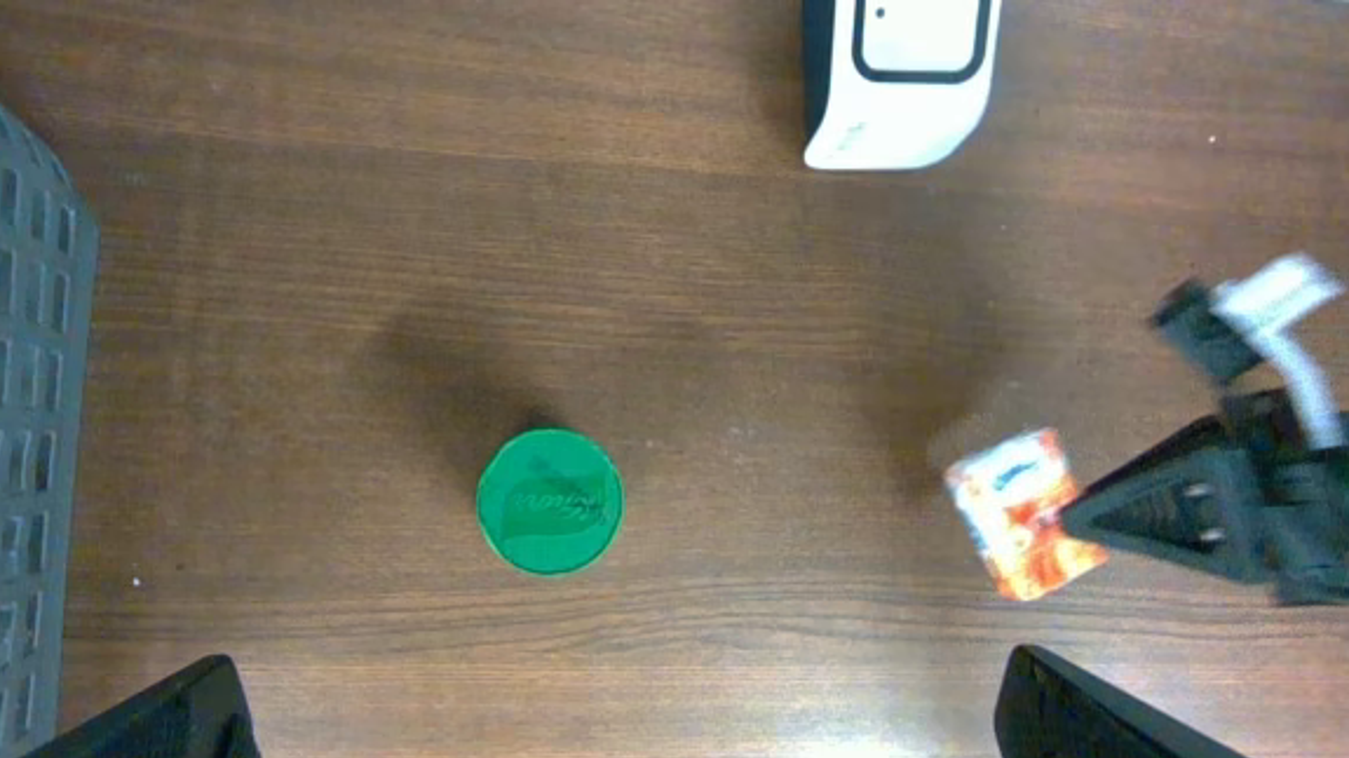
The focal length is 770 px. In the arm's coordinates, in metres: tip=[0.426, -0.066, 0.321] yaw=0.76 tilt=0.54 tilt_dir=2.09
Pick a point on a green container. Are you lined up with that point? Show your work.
Green container: at (550, 501)
Spot straight below the gripper: (549, 535)
Gap right in the picture ≈ 0.000 m
Gap up in the picture ≈ 0.015 m
Picture right, in the arm's axes = (cos(yaw), sin(yaw)) = (cos(0.76), sin(0.76)) = (0.725, 0.689)
Picture up, in the arm's axes = (-sin(yaw), cos(yaw)) = (-0.689, 0.725)
Move = gap right × picture right + gap up × picture up = 0.000 × (0.725, 0.689) + 0.015 × (-0.689, 0.725) = (-0.010, 0.011) m
Goal = tip + move = (0.426, -0.066) + (-0.010, 0.011) = (0.416, -0.055) m
Length of the move = √((-0.010)² + 0.011²) = 0.015 m
Lined up (within 0.02 m)? 0.015 < 0.02, so yes
